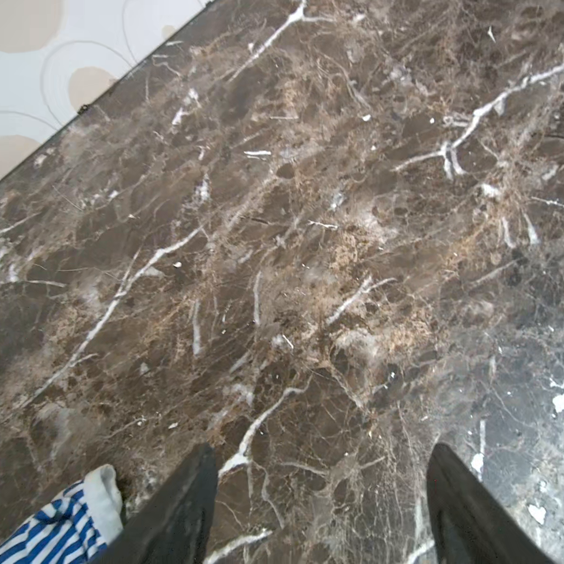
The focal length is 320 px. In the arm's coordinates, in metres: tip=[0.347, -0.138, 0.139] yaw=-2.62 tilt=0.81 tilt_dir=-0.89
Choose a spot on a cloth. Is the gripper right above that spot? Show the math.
Cloth: at (75, 525)
Where the gripper would land: (353, 423)
Error right in the picture ~ -0.189 m
Error up in the picture ~ -0.060 m
Picture right, in the arm's axes = (cos(yaw), sin(yaw)) = (cos(-2.62), sin(-2.62)) = (-0.867, -0.498)
Picture up, in the arm's axes = (-sin(yaw), cos(yaw)) = (0.498, -0.867)
Move = error right * picture right + error up * picture up = -0.189 * (-0.867, -0.498) + (-0.060) * (0.498, -0.867) = (0.134, 0.146) m
New position = tip + move = (0.347, -0.138) + (0.134, 0.146) = (0.481, 0.008) m
Distance to move = sqrt(0.134**2 + 0.146**2) = 0.198 m
Lined up (within 0.02 m)? 0.198 >= 0.02, so no
